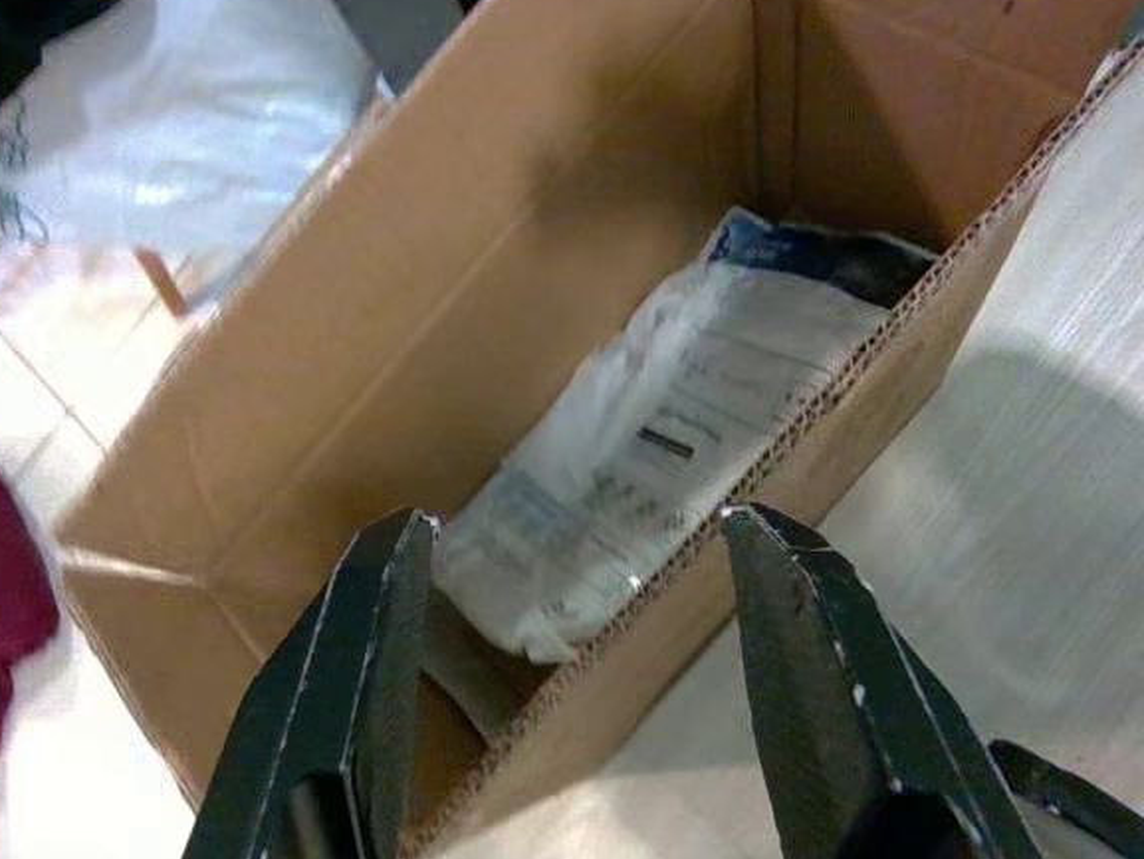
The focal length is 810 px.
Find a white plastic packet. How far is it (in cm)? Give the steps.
Position in the image: (665, 415)
Opposite edges: (477, 625), (830, 233)
Size in pixels = sqrt((830 - 477)^2 + (625 - 233)^2) = 528 px
Physical size: about 33.7 cm
Depth = focal length * physical size / size in pixels = 810 * 33.7 / 528 = 51.7 cm
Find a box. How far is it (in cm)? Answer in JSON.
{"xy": [560, 159], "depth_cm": 40.7}
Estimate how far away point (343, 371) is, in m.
0.389
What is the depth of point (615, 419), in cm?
54.0
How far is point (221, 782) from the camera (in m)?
0.065
